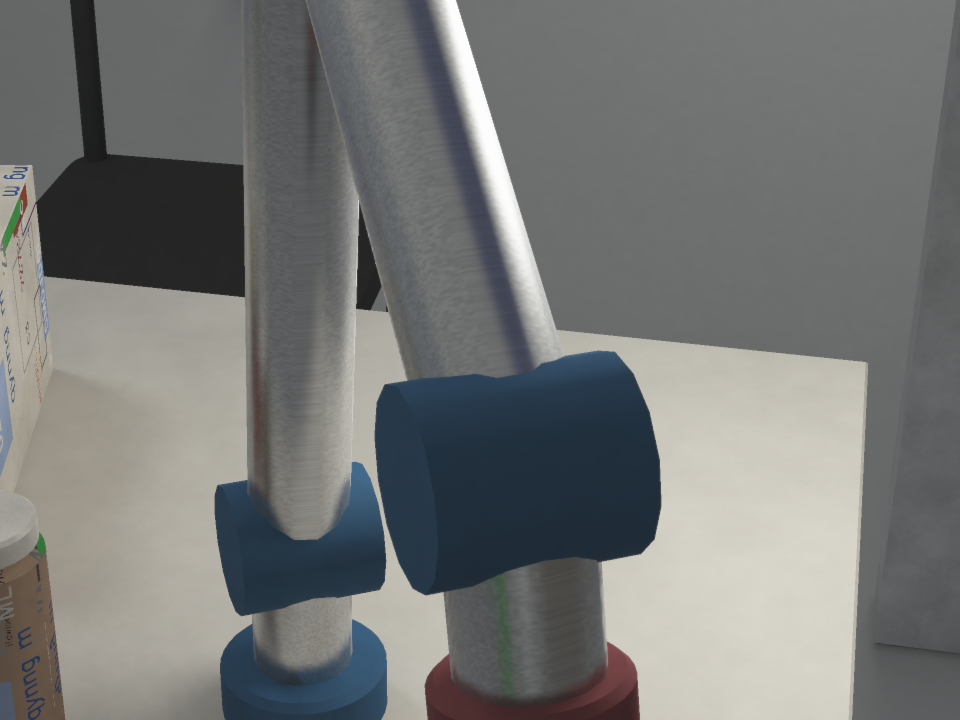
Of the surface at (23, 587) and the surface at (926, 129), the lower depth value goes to the surface at (23, 587).
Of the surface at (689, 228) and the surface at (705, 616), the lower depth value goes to the surface at (705, 616).
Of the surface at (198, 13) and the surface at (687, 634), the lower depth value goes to the surface at (687, 634).
